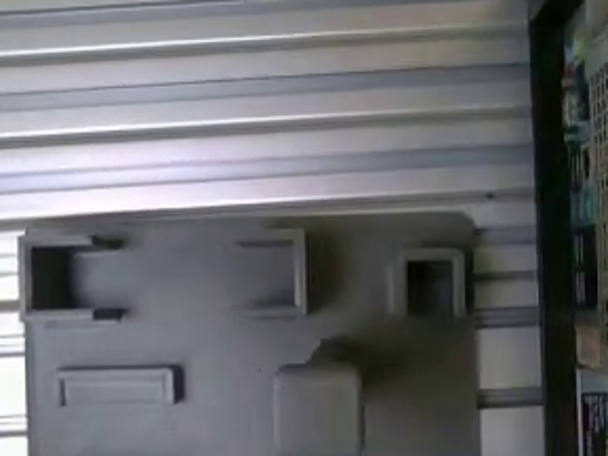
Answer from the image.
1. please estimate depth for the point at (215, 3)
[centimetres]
~41.3 cm
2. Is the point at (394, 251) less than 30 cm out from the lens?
no
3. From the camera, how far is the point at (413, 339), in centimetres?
~38.5 cm
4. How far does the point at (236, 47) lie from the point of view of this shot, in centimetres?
~41.0 cm
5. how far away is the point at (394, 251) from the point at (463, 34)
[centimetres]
~10.8 cm
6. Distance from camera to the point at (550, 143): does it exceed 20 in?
no
